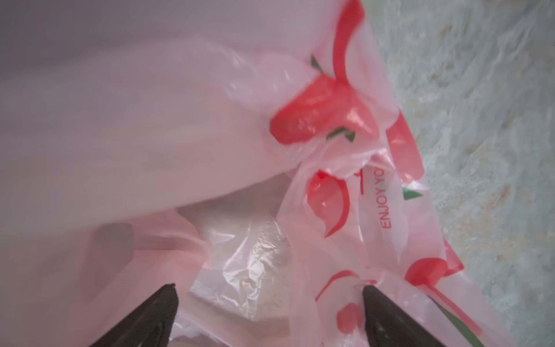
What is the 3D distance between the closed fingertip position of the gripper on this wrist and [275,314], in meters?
0.071

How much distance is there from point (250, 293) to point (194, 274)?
1.69 inches

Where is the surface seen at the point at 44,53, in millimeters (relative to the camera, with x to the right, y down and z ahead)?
(-125, -66, 107)

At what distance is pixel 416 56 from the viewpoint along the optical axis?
14.6 centimetres

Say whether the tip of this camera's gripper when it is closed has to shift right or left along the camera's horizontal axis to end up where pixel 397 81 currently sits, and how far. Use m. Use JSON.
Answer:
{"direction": "right", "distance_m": 0.096}

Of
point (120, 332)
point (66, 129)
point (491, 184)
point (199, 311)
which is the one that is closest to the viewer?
point (120, 332)

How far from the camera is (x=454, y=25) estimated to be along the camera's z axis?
0.148 m

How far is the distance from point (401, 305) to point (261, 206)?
11.3 centimetres

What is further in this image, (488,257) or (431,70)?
(488,257)

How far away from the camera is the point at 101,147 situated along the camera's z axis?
12.1 centimetres

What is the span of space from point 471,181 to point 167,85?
0.253m

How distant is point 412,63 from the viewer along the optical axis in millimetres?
146

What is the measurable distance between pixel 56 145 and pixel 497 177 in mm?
337

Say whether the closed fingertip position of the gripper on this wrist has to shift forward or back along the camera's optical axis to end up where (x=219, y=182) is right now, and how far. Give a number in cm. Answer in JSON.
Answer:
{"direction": "forward", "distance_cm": 3.6}

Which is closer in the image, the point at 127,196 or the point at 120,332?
the point at 120,332

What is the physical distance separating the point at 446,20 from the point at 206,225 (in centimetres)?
22.7

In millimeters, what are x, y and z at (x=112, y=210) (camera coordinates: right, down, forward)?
(-101, 18, 124)

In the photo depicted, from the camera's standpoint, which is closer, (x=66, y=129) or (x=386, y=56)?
(x=66, y=129)

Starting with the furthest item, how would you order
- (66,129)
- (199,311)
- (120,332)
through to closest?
1. (199,311)
2. (66,129)
3. (120,332)

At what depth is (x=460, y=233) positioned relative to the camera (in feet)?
0.572

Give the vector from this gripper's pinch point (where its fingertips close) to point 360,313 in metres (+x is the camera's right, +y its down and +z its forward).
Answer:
(0.043, 0.009, -0.003)

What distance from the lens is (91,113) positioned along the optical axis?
0.117 meters

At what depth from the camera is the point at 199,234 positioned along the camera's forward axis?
0.132 meters

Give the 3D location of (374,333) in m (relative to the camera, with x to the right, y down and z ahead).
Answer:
(0.045, 0.061, 0.083)

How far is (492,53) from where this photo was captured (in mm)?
157

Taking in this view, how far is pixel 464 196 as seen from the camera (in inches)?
6.69

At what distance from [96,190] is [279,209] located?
11.8cm
